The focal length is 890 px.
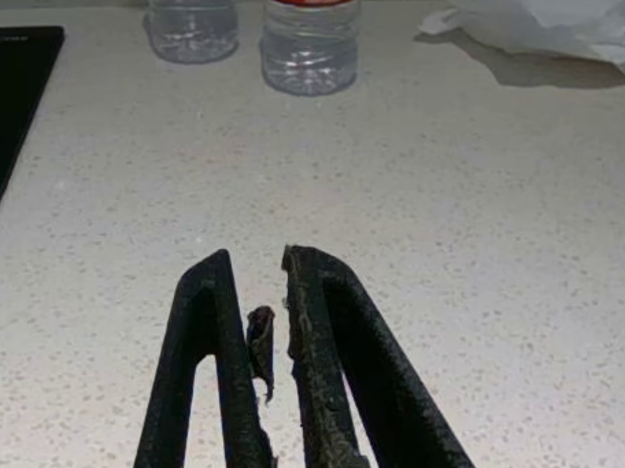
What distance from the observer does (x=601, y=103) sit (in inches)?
23.28

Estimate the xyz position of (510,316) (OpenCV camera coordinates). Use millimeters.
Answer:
(87, 39, 415)

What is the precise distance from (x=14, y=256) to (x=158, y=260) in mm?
74

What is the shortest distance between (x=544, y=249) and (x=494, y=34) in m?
0.227

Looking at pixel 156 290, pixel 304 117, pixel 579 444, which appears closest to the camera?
pixel 579 444

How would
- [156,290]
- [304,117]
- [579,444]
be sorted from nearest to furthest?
1. [579,444]
2. [156,290]
3. [304,117]

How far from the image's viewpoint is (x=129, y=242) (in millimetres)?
449

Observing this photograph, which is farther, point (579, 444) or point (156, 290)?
point (156, 290)

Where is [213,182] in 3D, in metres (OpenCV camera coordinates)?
(-0.058, -0.028, 0.501)

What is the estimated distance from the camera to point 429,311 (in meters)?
0.414

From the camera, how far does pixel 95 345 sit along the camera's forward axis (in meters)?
0.384

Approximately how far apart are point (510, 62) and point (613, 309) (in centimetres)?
26.4

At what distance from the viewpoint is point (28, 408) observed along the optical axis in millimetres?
350

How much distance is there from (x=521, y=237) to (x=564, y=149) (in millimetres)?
97

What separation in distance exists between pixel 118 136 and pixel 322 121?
126 mm

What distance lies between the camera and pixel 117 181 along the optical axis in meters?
0.497

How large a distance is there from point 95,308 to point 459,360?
0.543ft

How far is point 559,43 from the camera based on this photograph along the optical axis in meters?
0.605

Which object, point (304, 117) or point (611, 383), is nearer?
point (611, 383)

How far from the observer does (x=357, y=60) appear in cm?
59.8

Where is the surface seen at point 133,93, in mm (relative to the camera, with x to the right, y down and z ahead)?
(-122, -92, 590)

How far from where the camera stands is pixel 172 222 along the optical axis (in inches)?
18.31

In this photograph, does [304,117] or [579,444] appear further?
[304,117]
